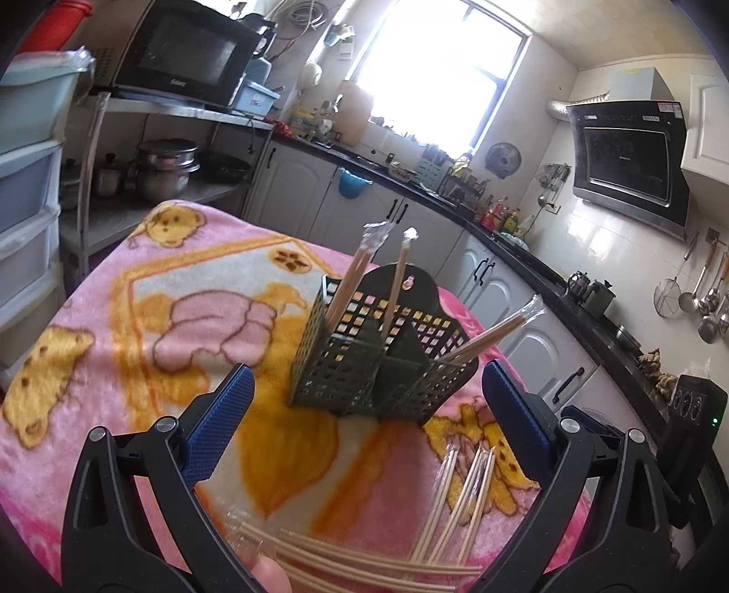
Of the spot at pixel 299,432 and the spot at pixel 250,283, the one in front from the camera's view is the spot at pixel 299,432.
The distance between the camera and the spot at pixel 235,126 comes out to 1326mm.
The vector from the spot at pixel 299,432 to the spot at pixel 352,448 has a length of 57mm.
The distance between the camera and the spot at pixel 286,369 comes out to 312mm.
Seen from the camera, the spot at pixel 352,448 lies at a depth of 257mm.
